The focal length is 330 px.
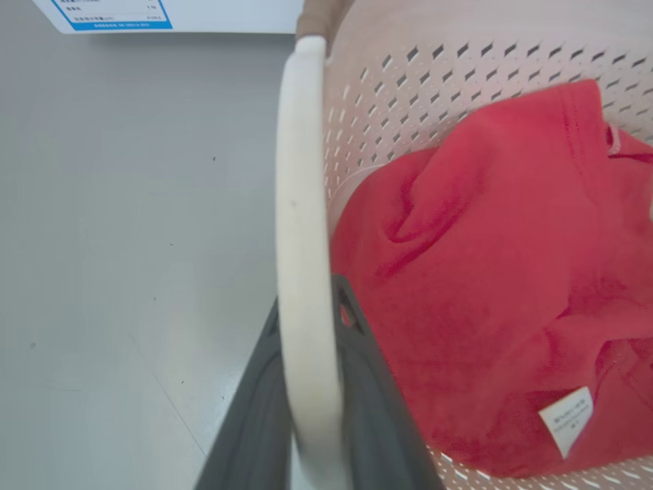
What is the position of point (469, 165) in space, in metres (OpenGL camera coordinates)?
(0.072, 0.040, -0.171)

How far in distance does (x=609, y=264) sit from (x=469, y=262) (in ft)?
0.261

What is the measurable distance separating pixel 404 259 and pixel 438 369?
0.186ft

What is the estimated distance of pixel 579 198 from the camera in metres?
0.170

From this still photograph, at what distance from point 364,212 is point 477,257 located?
0.061 m

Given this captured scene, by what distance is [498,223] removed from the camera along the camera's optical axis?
161 mm

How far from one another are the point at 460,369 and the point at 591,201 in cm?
11.0

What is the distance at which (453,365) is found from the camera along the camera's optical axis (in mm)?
161

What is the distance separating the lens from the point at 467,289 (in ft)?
0.527

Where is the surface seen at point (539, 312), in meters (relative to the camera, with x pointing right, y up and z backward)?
(0.096, -0.030, -0.150)

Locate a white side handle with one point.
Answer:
[302,272]

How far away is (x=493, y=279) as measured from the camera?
158mm

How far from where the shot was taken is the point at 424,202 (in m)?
0.174

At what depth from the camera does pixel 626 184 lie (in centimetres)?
18.1

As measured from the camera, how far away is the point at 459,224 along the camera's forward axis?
0.541 feet
